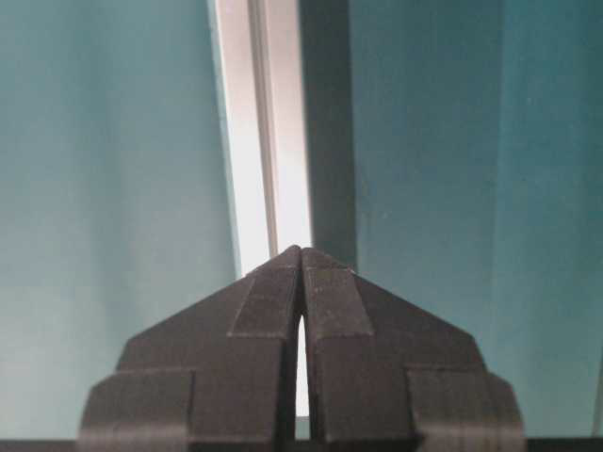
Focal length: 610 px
(1) How far away from the viewer does the spot at [562, 54] sit? No need to be exact. Tell me briefly.
Solution: I'd say 268 millimeters.
(2) Let me check the distance from the spot at [562, 54] to the rail at [265, 141]. No need to be exact. Tell me briefly.
Solution: Just about 138 millimeters.
(3) Give the depth of the rail at [265, 141] relative to the camera. No need to be exact. Tell me briefly.
Solution: Around 243 millimeters.
(4) Could you tell me how far apart the spot at [451, 290] and the spot at [569, 328] really are? No need to be exact. Tell me briefly.
Solution: Approximately 66 millimeters.
